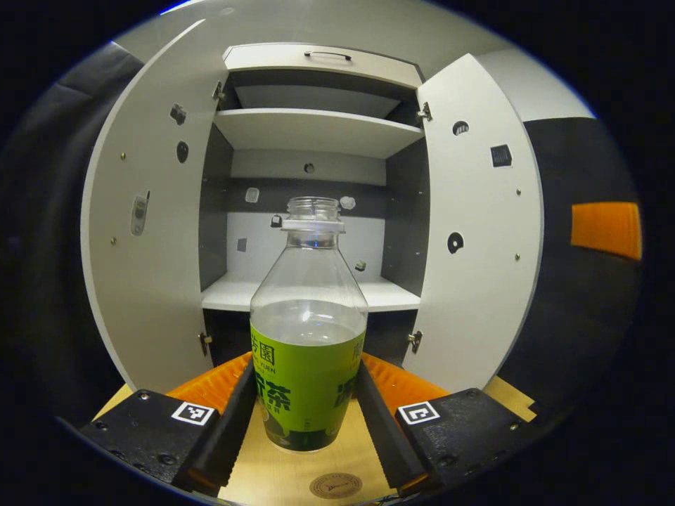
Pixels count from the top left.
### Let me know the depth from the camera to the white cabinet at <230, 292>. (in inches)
17 inches.

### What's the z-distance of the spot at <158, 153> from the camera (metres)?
0.18 metres.

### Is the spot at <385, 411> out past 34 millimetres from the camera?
Yes.

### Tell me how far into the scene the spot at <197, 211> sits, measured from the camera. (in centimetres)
33 centimetres.

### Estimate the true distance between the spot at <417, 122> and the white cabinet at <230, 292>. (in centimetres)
64 centimetres.

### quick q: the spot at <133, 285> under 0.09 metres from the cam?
No.

